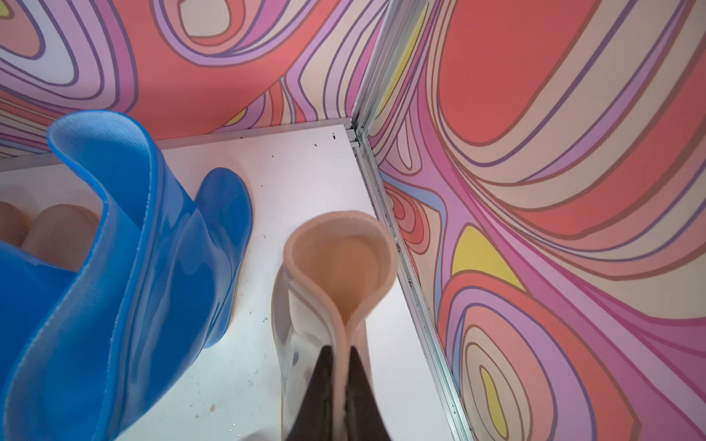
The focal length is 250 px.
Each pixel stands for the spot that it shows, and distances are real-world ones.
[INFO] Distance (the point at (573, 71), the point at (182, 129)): 20.7 inches
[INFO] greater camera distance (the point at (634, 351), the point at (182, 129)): the point at (182, 129)
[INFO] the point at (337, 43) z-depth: 15.2 inches
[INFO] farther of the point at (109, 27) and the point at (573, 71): the point at (109, 27)
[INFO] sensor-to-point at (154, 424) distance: 12.2 inches
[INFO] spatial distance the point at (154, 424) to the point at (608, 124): 21.3 inches
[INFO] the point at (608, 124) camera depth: 7.0 inches
